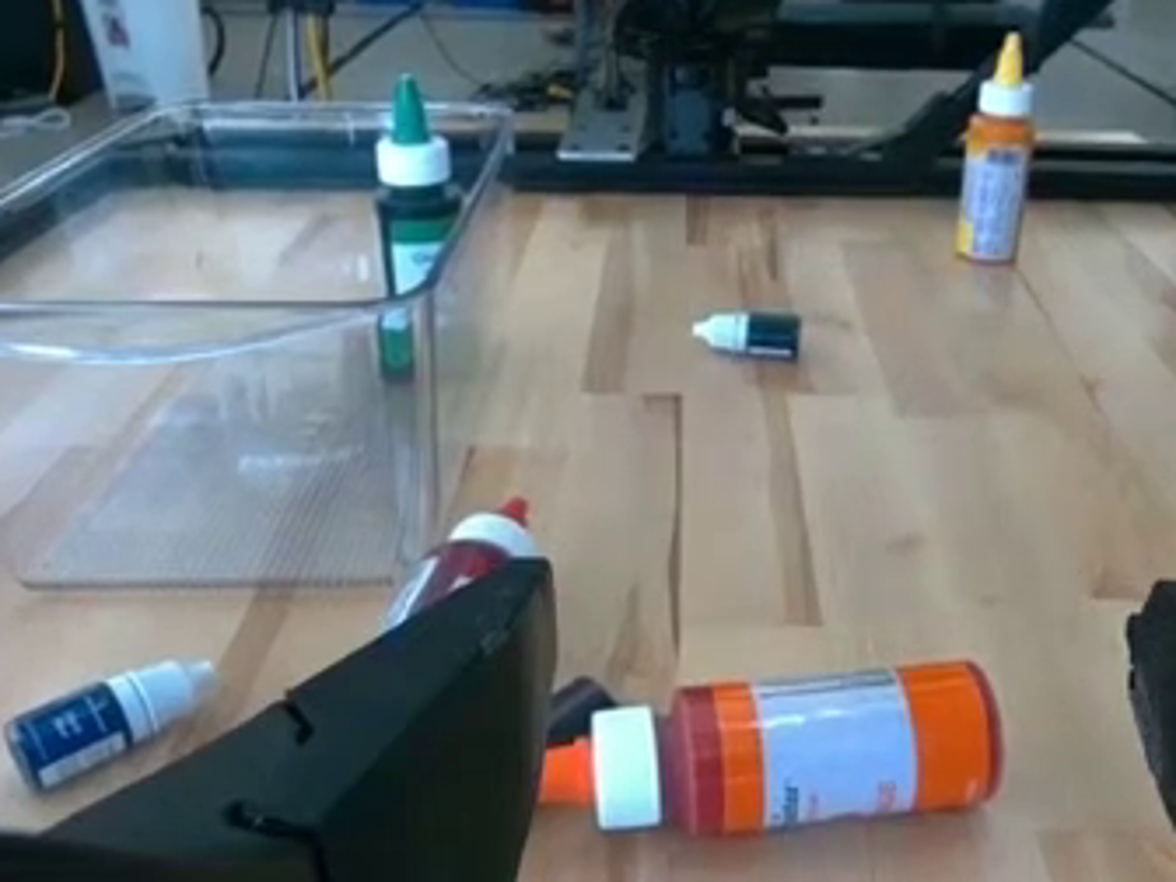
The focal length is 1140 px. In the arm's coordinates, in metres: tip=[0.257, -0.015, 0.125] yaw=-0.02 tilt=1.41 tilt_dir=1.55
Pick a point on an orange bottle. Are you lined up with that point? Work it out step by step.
Orange bottle: pixel (796, 747)
Going straight down, the gripper lands: below the image
Offset right in the image ≈ 0.004 m
Offset up in the image ≈ 0.114 m
Image right, in the arm's axes = (cos(yaw), sin(yaw)) = (cos(-0.02), sin(-0.02)) = (1.000, -0.020)
Image up, in the arm's axes = (-sin(yaw), cos(yaw)) = (0.020, 1.000)
Move = offset right × image right + offset up × image up = 0.004 × (1.000, -0.020) + 0.114 × (0.020, 1.000) = (0.006, 0.114) m
Target = tip + move = (0.257, -0.015) + (0.006, 0.114) = (0.263, 0.099) m
Distance to move = √(0.006² + 0.114²) = 0.114 m
Lined up (within 0.02 m)? 0.114 ≥ 0.02, so no
